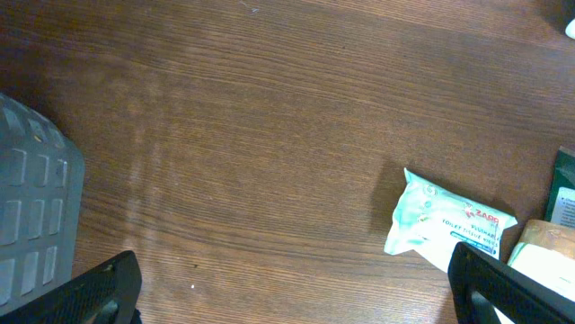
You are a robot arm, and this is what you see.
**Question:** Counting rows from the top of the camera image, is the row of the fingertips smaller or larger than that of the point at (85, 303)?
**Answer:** smaller

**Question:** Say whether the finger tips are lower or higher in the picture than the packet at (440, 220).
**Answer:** lower

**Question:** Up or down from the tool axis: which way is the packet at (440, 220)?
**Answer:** down

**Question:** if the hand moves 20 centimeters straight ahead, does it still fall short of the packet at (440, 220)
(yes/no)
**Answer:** no

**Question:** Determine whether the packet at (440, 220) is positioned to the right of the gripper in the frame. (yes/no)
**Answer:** yes

